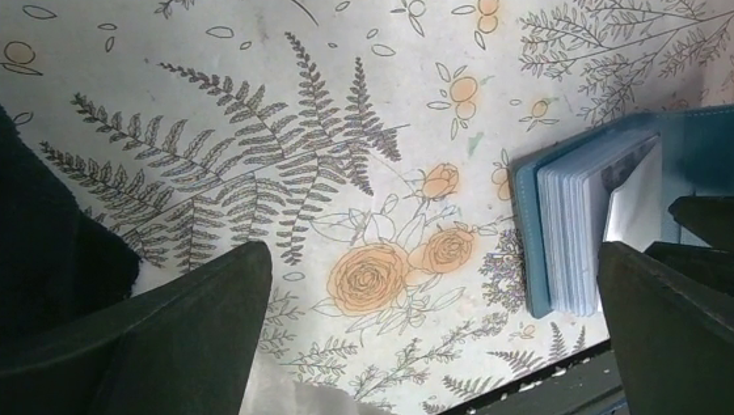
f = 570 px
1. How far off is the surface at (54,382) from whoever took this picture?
0.073 m
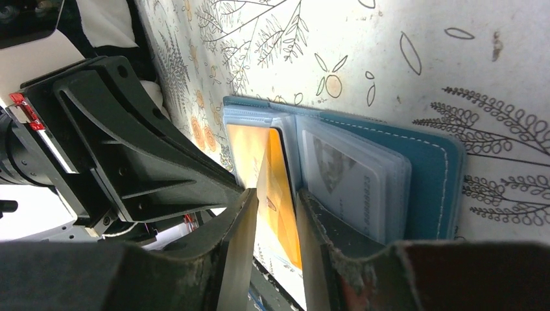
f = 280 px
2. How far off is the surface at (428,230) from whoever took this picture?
0.091 m
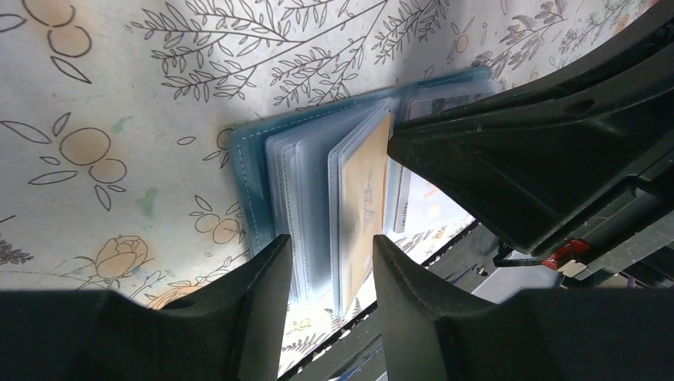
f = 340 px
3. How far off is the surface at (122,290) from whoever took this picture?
0.130 m
